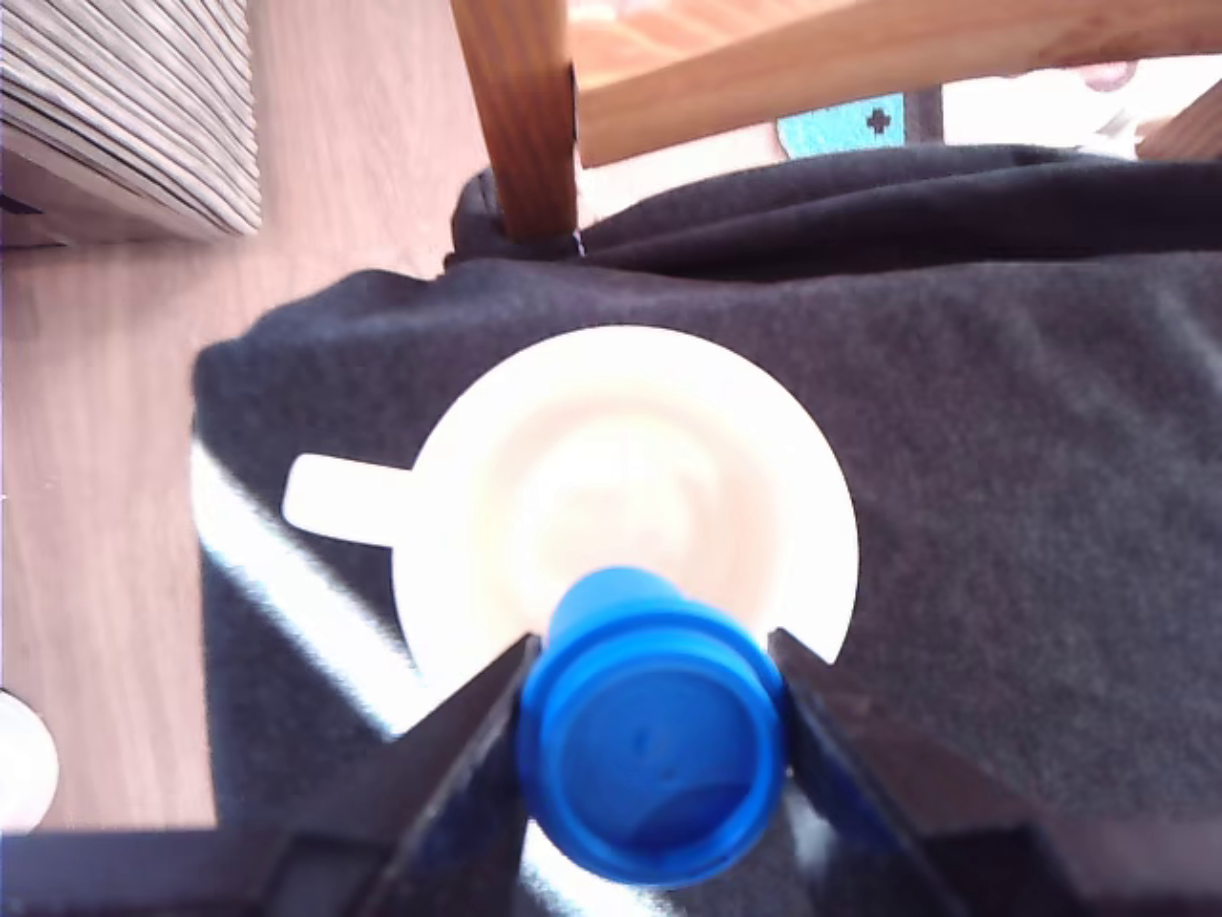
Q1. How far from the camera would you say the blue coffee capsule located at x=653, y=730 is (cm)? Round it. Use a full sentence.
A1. Seen from the camera, the blue coffee capsule located at x=653, y=730 lies at a depth of 10 centimeters.

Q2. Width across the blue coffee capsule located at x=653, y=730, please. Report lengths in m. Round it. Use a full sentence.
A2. The true width of the blue coffee capsule located at x=653, y=730 is 0.03 meters.

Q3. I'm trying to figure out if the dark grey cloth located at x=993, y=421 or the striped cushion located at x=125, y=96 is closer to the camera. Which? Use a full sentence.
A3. When the dark grey cloth located at x=993, y=421 and the striped cushion located at x=125, y=96 are compared by distance to the camera, the closer is the dark grey cloth.

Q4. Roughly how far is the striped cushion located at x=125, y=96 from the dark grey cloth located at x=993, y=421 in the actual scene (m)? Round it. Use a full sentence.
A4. The distance separating the striped cushion located at x=125, y=96 and the dark grey cloth located at x=993, y=421 is roughly 0.60 meters.

